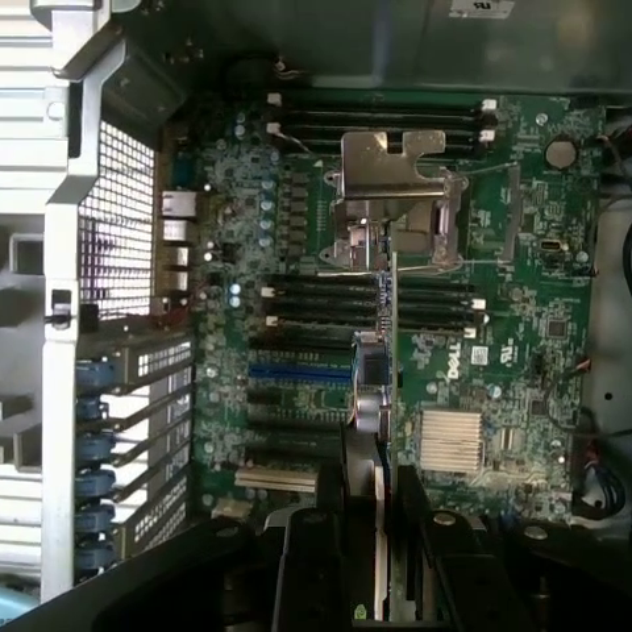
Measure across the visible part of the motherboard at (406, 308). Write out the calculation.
Physical size ≈ 28.8 cm
Endpoints: (186, 304), (588, 312)
Size in the image = √((588 - 186)² + (312 - 304)²) = 402 px
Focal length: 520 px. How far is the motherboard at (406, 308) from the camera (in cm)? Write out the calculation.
Depth = focal length · physical size / size in the image = 520 · 28.8 / 402 = 37.3 cm
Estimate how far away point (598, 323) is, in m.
0.374
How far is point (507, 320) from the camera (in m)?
0.369
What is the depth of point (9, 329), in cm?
42.2
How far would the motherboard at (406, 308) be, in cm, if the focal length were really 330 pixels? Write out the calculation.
Depth = focal length · physical size / size in the image = 330 · 28.8 / 402 = 23.6 cm
